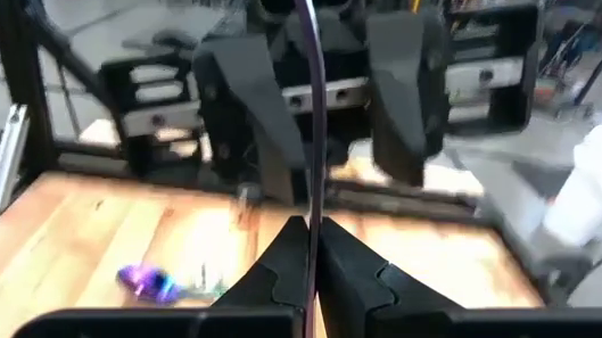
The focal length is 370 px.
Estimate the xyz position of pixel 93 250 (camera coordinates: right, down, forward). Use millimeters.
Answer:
(-251, 99, 433)

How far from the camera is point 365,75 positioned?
0.16 metres

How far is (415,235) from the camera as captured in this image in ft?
1.89

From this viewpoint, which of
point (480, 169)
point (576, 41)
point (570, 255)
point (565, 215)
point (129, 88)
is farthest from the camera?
point (576, 41)

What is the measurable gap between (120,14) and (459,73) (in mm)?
4682

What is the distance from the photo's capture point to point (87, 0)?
420.4 cm

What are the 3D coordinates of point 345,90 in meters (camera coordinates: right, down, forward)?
(0.019, -0.033, 0.158)

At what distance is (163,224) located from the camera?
1.615 ft

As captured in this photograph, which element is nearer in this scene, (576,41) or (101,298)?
(101,298)

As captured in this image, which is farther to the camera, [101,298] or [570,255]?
[570,255]

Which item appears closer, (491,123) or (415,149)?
(415,149)

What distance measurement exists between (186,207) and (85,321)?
519 mm

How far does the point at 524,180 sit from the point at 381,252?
254.7cm

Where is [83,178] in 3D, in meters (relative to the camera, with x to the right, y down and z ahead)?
(-0.330, 0.014, 0.541)

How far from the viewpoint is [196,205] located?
0.54 metres

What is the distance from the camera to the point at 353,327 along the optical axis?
0.07m

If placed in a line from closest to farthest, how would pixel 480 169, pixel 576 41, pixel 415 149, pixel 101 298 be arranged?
pixel 415 149 < pixel 101 298 < pixel 480 169 < pixel 576 41

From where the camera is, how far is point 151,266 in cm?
43.1

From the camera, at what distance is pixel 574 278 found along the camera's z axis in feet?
1.76

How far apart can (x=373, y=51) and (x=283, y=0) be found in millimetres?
63

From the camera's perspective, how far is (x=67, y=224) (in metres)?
0.46

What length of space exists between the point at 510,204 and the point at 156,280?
2428 millimetres

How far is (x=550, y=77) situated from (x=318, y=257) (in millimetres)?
4983
